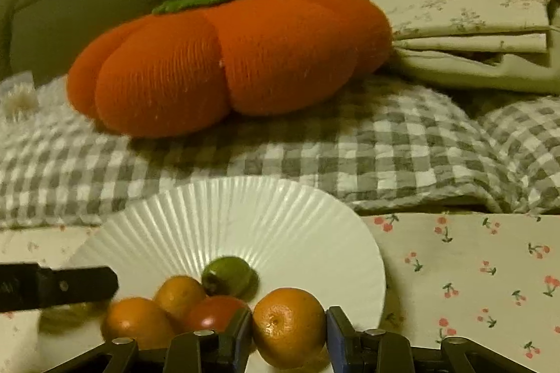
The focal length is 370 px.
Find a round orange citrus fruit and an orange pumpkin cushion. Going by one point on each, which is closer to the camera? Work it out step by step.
Round orange citrus fruit: pixel (289, 326), depth ≈ 12.9 cm
Orange pumpkin cushion: pixel (156, 76), depth ≈ 27.2 cm
Compare the depths: 12.9 < 27.2
Closer to the camera: round orange citrus fruit
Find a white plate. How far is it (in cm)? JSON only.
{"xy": [298, 236], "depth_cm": 24.9}
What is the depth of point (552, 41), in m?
0.31
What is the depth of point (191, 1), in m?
0.35
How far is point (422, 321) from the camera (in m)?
0.21
